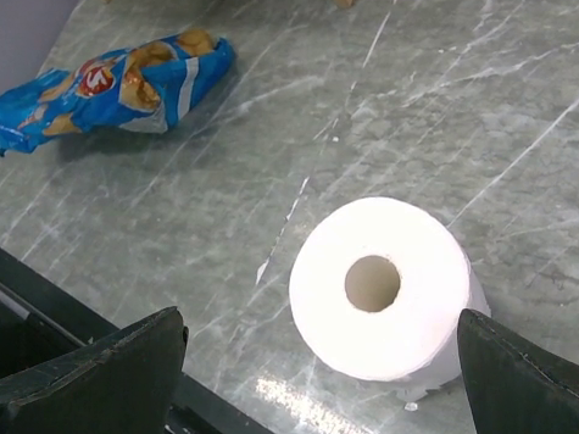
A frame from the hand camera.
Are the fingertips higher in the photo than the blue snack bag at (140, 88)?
No.

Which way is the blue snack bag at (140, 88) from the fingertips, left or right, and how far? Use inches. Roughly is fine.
Maybe 7 in to the left.

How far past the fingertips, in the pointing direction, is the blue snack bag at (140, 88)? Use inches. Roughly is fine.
About 12 in.

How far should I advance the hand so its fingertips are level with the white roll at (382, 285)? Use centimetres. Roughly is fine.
9 cm forward.

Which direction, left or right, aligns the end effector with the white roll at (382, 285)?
My answer: right.

